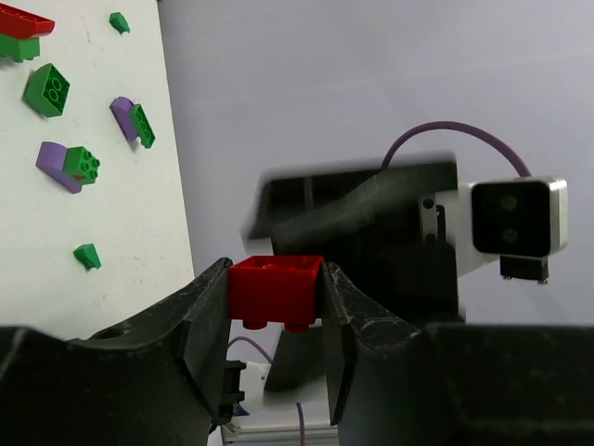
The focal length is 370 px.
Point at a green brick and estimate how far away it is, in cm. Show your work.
Pixel: (46, 92)
Edges: (40, 114), (53, 65)
Span in the image = sqrt((53 - 40)**2 + (114 - 65)**2) = 51 px
Actual span ~ 5.7 cm
Distance = focal length * actual span / span in the image = 370 * 5.7 / 51 = 41.4 cm
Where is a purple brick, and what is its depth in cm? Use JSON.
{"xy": [121, 107], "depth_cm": 54.9}
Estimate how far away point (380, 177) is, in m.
0.174
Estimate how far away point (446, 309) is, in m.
0.197
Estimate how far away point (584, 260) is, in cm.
77.9
